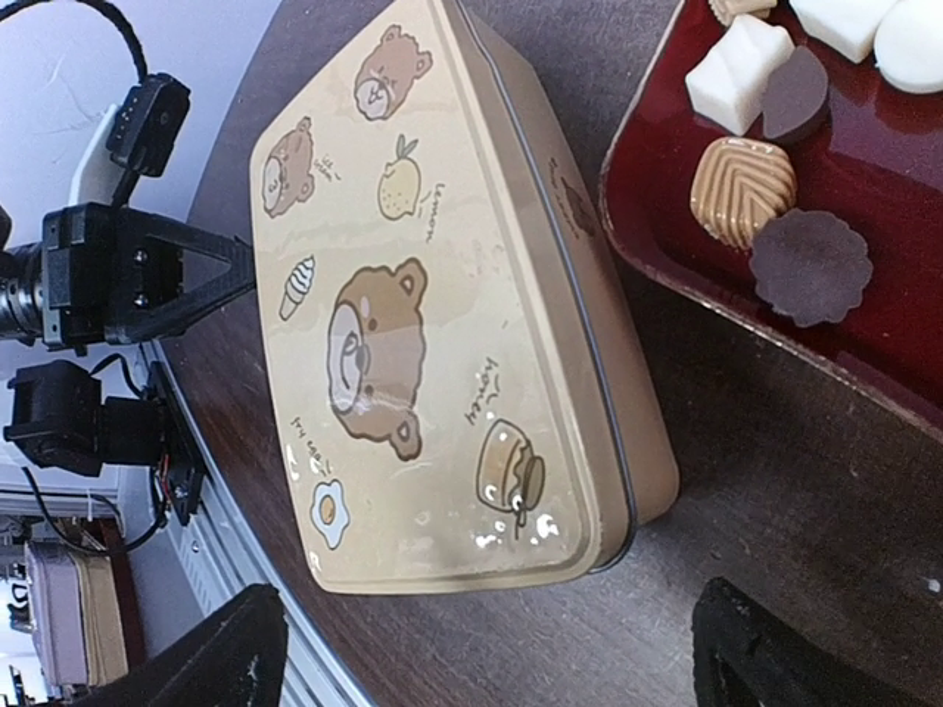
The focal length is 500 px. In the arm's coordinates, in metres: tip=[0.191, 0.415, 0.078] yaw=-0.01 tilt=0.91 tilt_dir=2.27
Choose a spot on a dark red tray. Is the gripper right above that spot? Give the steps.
Dark red tray: at (884, 155)
Spot straight below the gripper: (621, 563)
Error right in the picture ≈ 0.096 m
Error up in the picture ≈ 0.105 m
Picture right, in the arm's axes = (cos(yaw), sin(yaw)) = (cos(-0.01), sin(-0.01)) = (1.000, -0.010)
Picture up, in the arm's axes = (-sin(yaw), cos(yaw)) = (0.010, 1.000)
Move = error right × picture right + error up × picture up = 0.096 × (1.000, -0.010) + 0.105 × (0.010, 1.000) = (0.097, 0.104) m
Goal = tip + move = (0.191, 0.415) + (0.097, 0.104) = (0.288, 0.519) m
Distance to move = √(0.097² + 0.104²) = 0.142 m
Lined up (within 0.02 m)? 0.142 ≥ 0.02, so no
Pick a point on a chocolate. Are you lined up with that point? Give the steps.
Chocolate: at (741, 189)
Spot straight below the gripper: (621, 563)
Error right in the picture ≈ 0.052 m
Error up in the picture ≈ 0.096 m
Picture right, in the arm's axes = (cos(yaw), sin(yaw)) = (cos(-0.01), sin(-0.01)) = (1.000, -0.010)
Picture up, in the arm's axes = (-sin(yaw), cos(yaw)) = (0.010, 1.000)
Move = error right × picture right + error up × picture up = 0.052 × (1.000, -0.010) + 0.096 × (0.010, 1.000) = (0.053, 0.095) m
Goal = tip + move = (0.191, 0.415) + (0.053, 0.095) = (0.244, 0.510) m
Distance to move = √(0.053² + 0.095²) = 0.109 m
Lined up (within 0.02 m)? 0.109 ≥ 0.02, so no
